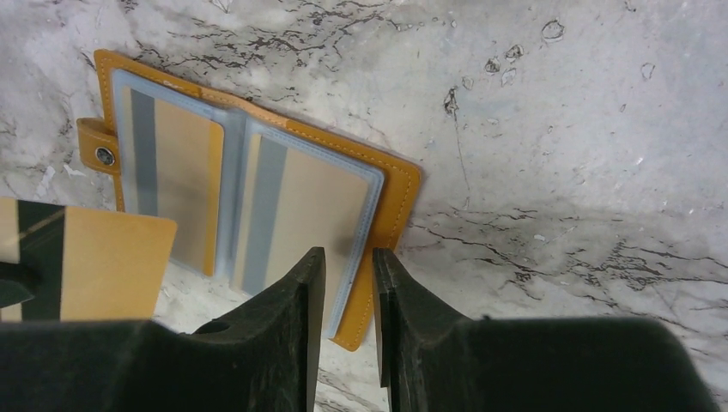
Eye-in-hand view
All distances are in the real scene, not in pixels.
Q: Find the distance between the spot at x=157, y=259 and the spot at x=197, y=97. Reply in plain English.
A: The vector from the spot at x=157, y=259 to the spot at x=197, y=97 has a length of 2.8 in.
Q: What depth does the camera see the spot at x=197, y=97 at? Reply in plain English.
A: The distance between the lens and the spot at x=197, y=97 is 6.3 in.
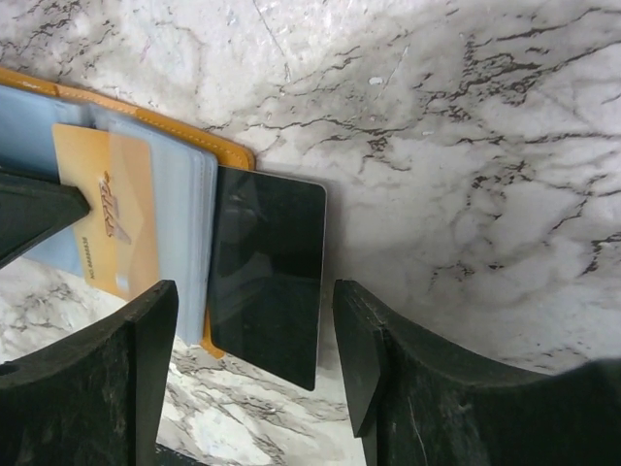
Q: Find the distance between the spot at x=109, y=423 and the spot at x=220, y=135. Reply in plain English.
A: The vector from the spot at x=109, y=423 to the spot at x=220, y=135 has a length of 4.1 in.
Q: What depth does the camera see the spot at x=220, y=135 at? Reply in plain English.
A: The distance between the lens and the spot at x=220, y=135 is 6.0 in.
